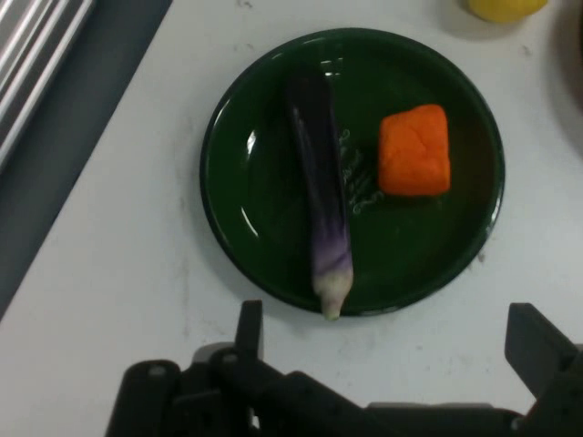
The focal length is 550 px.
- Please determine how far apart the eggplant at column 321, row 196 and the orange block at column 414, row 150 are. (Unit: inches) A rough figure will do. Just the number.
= 3
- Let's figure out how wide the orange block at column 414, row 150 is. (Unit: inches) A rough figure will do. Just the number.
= 2
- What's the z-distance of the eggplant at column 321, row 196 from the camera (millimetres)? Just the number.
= 383
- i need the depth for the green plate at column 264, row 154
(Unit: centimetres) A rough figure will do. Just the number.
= 43
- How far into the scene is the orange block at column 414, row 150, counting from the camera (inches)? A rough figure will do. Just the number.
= 15
